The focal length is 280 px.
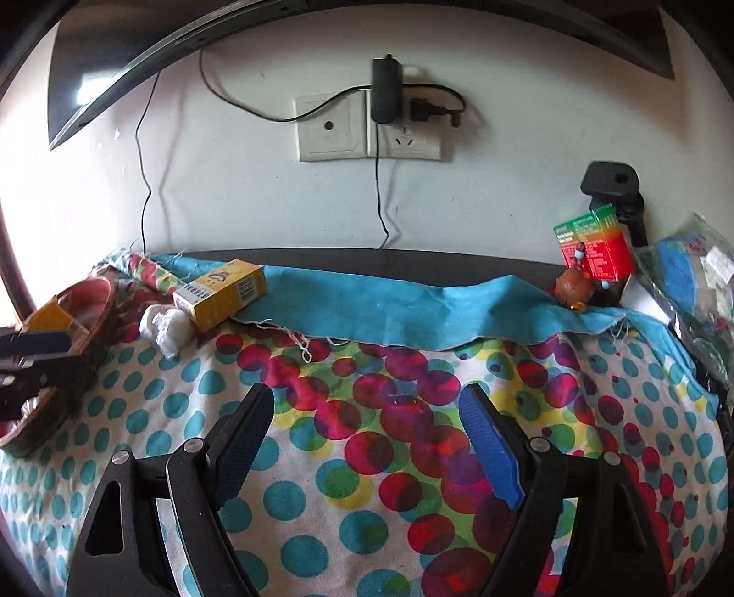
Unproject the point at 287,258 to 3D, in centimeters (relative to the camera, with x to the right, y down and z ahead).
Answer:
(-10.3, -7.0, 35.4)

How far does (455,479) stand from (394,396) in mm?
69

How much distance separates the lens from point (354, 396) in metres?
0.181

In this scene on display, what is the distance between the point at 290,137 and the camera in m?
0.289

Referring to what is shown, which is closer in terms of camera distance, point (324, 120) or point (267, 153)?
point (324, 120)

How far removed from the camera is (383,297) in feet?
0.869

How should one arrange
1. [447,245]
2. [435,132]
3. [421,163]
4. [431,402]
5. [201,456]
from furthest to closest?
[447,245]
[421,163]
[435,132]
[431,402]
[201,456]

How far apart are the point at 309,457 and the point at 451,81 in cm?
37.1

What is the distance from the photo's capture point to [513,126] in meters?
0.241

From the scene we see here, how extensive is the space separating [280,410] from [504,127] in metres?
0.358

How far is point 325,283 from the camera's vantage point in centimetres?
28.3

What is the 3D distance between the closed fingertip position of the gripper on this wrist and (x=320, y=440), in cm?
5.5

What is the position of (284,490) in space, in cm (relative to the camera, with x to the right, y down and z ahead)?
(-4.5, 9.8, 12.8)

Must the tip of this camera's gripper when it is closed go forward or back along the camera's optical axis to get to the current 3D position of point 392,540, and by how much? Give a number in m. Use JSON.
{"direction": "back", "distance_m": 0.024}

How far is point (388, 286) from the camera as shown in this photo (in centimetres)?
27.4

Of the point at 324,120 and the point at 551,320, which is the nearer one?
the point at 551,320

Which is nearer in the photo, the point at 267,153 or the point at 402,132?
the point at 402,132

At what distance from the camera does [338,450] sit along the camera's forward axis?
0.492 feet

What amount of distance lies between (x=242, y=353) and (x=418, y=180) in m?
0.266

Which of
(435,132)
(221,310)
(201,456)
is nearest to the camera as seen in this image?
(201,456)

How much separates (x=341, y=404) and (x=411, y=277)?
17.3 centimetres

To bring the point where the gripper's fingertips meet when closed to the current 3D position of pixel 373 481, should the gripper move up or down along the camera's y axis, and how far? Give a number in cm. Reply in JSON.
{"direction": "down", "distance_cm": 5.5}

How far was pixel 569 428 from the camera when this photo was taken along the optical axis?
13.6cm

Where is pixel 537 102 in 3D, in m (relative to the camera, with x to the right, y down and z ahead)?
(0.200, -0.244, 0.213)

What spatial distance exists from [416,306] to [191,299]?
204mm

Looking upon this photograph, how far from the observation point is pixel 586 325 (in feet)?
0.676

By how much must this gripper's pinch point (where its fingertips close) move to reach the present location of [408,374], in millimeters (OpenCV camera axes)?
(29, 7, 65)
